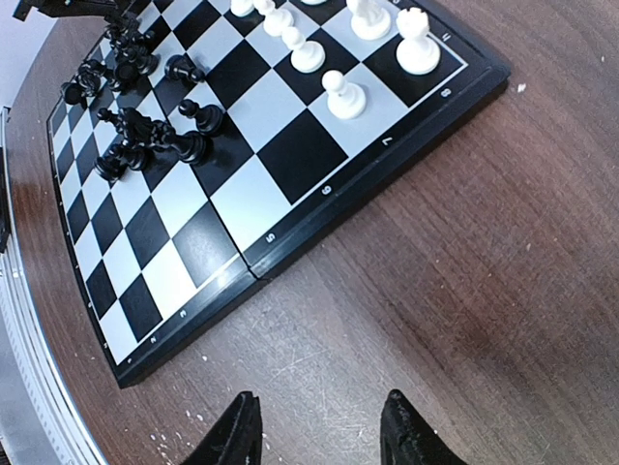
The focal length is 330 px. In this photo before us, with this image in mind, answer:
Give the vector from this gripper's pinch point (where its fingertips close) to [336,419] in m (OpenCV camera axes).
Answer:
(0.009, 0.036, 0.047)

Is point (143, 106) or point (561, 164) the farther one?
point (143, 106)

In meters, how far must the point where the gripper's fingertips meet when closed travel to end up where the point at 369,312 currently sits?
0.055

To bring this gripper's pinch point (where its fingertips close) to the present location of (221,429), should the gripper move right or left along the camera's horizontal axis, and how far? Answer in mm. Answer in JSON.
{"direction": "left", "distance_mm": 24}

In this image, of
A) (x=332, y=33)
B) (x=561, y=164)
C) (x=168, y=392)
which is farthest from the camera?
(x=168, y=392)

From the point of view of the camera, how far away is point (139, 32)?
20.3 cm

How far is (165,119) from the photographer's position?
17.9 centimetres

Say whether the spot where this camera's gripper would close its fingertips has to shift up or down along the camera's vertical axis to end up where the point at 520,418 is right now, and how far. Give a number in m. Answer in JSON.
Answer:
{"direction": "down", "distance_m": 0.028}

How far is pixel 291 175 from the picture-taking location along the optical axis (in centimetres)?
14.5

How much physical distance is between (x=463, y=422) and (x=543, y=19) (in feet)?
0.645

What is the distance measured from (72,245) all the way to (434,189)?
0.849 feet

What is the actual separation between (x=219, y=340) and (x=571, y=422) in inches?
7.18

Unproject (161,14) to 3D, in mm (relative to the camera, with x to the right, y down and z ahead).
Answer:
(-120, -169, 199)

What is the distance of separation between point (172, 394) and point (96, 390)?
4.15 inches

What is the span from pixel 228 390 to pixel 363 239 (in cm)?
11.0

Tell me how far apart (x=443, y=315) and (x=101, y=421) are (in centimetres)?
28.7

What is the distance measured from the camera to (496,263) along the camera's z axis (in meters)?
0.120

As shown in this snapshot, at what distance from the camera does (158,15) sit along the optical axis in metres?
0.201

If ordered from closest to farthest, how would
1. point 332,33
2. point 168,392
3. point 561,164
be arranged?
point 561,164
point 332,33
point 168,392

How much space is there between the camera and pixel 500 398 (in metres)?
0.113

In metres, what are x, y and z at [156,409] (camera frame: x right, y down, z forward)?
(-0.108, 0.122, 0.183)

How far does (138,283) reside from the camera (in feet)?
0.576

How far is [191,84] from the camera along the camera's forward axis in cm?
17.4

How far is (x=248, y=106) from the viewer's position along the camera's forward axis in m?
0.157

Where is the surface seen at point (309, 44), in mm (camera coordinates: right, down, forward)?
(-3, -91, 143)

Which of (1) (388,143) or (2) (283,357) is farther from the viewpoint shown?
(2) (283,357)
